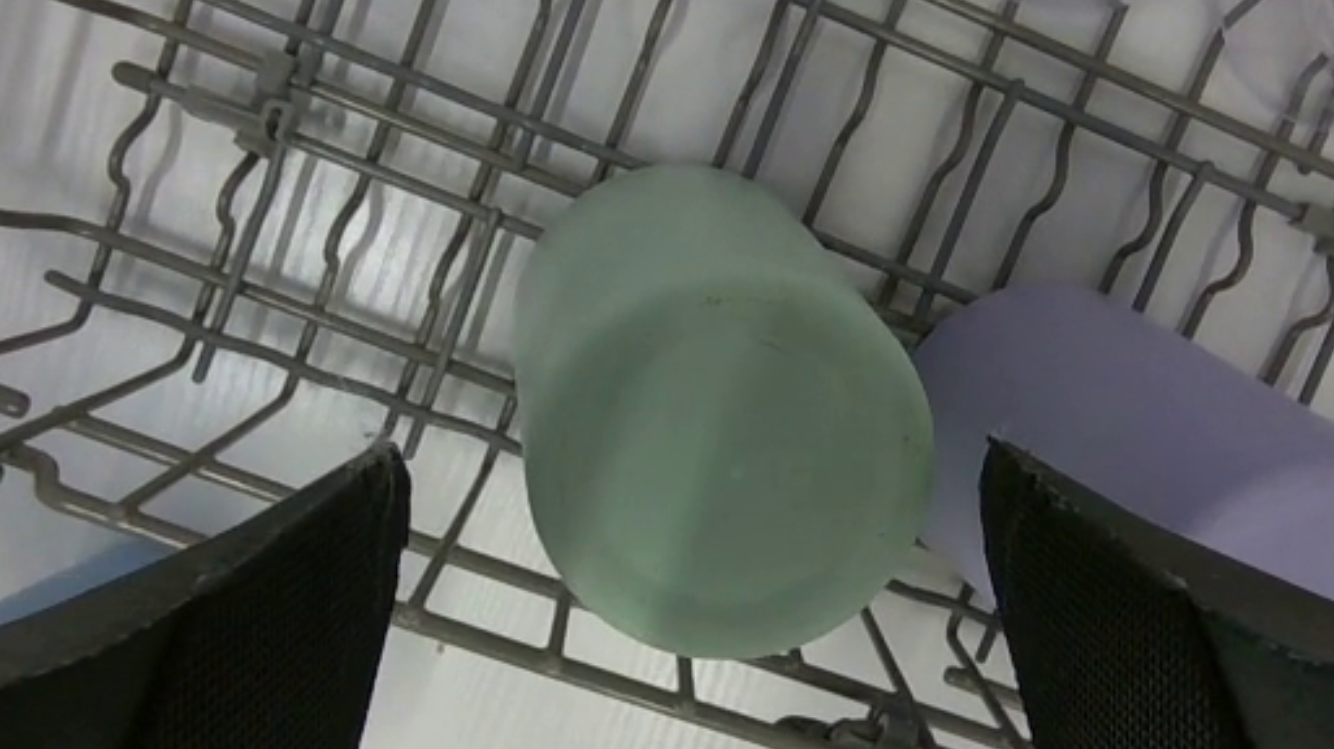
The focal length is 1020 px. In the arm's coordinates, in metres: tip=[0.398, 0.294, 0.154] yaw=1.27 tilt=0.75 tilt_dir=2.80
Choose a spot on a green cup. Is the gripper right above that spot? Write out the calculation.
Green cup: pixel (726, 427)
Going straight down, the gripper lands at: (689, 469)
Offset right in the image: about 0.005 m
Offset up in the image: about 0.007 m
Image right, in the arm's axes = (cos(yaw), sin(yaw)) = (cos(1.27), sin(1.27)) = (0.296, 0.955)
Image up, in the arm's axes = (-sin(yaw), cos(yaw)) = (-0.955, 0.296)
Move = offset right * image right + offset up * image up = 0.005 * (0.296, 0.955) + 0.007 * (-0.955, 0.296) = (-0.005, 0.007) m
Goal = tip + move = (0.398, 0.294) + (-0.005, 0.007) = (0.393, 0.301) m
Length of the move = sqrt((-0.005)^2 + 0.007^2) = 0.009 m
Lined up (within 0.02 m)? 0.009 < 0.02, so yes
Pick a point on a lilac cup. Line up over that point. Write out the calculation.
Lilac cup: pixel (1051, 370)
Going straight down, the gripper lands at: (689, 469)
Offset right in the image: about 0.080 m
Offset up in the image: about 0.003 m
Image right, in the arm's axes = (cos(yaw), sin(yaw)) = (cos(1.27), sin(1.27)) = (0.296, 0.955)
Image up, in the arm's axes = (-sin(yaw), cos(yaw)) = (-0.955, 0.296)
Move = offset right * image right + offset up * image up = 0.080 * (0.296, 0.955) + 0.003 * (-0.955, 0.296) = (0.021, 0.077) m
Goal = tip + move = (0.398, 0.294) + (0.021, 0.077) = (0.419, 0.371) m
Length of the move = sqrt(0.021^2 + 0.077^2) = 0.080 m
Lined up already (within 0.02 m)? 0.080 >= 0.02, so no
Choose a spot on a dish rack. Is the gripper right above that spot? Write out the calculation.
Dish rack: pixel (451, 157)
Going straight down, the gripper lands at: (689, 469)
Offset right in the image: about -0.060 m
Offset up in the image: about 0.053 m
Image right, in the arm's axes = (cos(yaw), sin(yaw)) = (cos(1.27), sin(1.27)) = (0.296, 0.955)
Image up, in the arm's axes = (-sin(yaw), cos(yaw)) = (-0.955, 0.296)
Move = offset right * image right + offset up * image up = -0.060 * (0.296, 0.955) + 0.053 * (-0.955, 0.296) = (-0.068, -0.042) m
Goal = tip + move = (0.398, 0.294) + (-0.068, -0.042) = (0.330, 0.252) m
Length of the move = sqrt((-0.068)^2 + (-0.042)^2) = 0.080 m
Lined up (within 0.02 m)? 0.080 >= 0.02, so no
